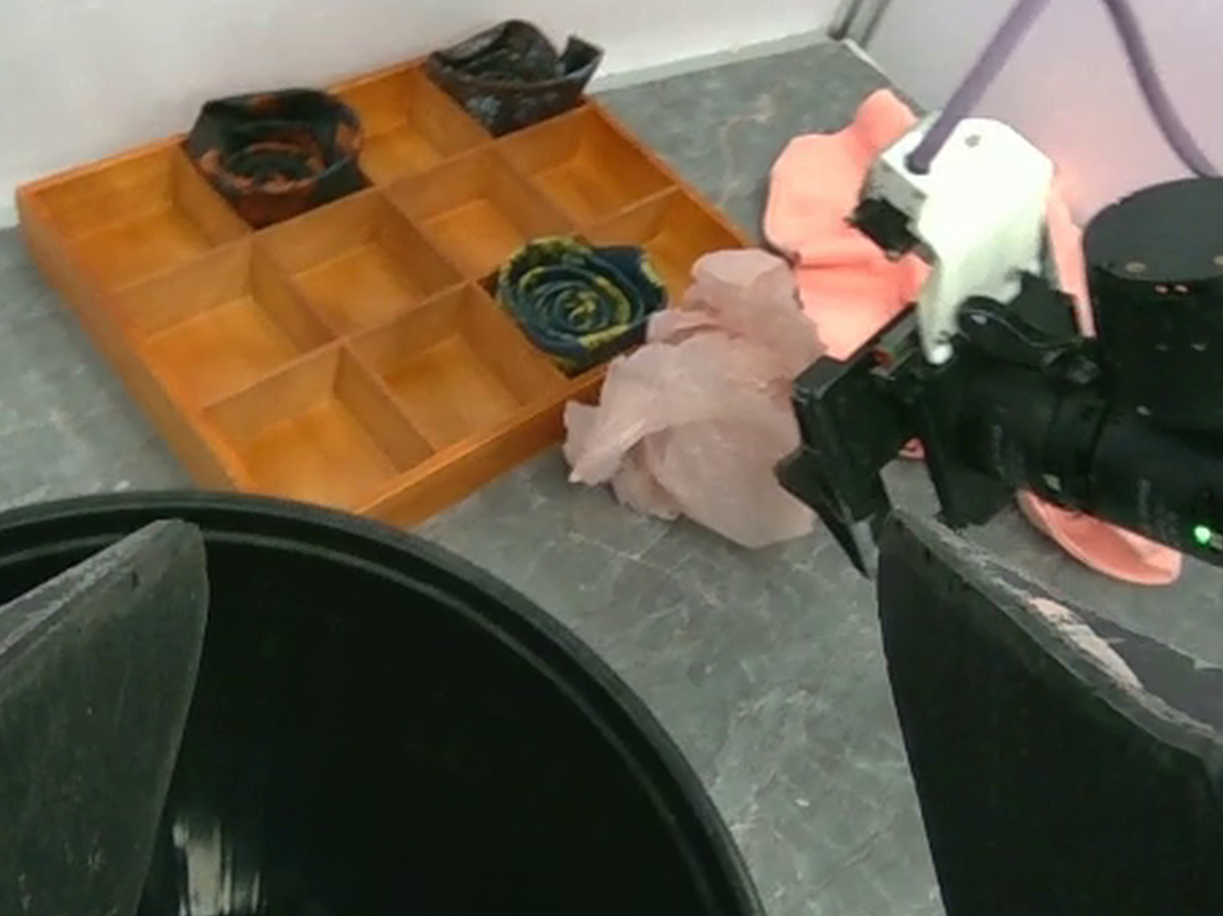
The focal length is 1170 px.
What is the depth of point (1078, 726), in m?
0.092
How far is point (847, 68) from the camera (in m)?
0.938
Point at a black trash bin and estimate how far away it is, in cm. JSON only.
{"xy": [472, 758], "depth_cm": 28.9}
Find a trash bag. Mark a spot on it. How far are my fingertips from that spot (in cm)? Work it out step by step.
Where the fingertips would meet: pixel (536, 546), depth ≈ 14.9 cm
Trash bag: pixel (680, 435), depth ≈ 51.7 cm
Forward = object depth − fingertip depth = 51.7 − 14.9 = 36.8 cm
Right of the fingertips ≈ 5.9 cm
Down from the fingertips ≈ -0.3 cm
Straight-line distance = √(forward² + right² + down²) = √(36.8² + 5.9² + (-0.3)²) = 37.3 cm
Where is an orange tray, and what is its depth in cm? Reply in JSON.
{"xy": [338, 381], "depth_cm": 60.6}
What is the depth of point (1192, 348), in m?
0.325
